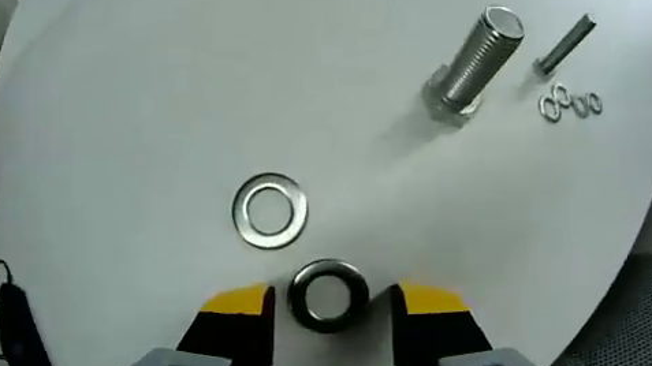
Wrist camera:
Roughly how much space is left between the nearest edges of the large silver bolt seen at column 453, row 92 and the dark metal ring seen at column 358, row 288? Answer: About 9 centimetres
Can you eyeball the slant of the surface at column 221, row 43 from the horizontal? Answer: About 0°
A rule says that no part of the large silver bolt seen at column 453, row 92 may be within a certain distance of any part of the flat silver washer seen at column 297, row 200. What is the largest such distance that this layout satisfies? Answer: About 8 centimetres
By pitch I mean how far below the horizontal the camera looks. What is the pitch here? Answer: About 79°
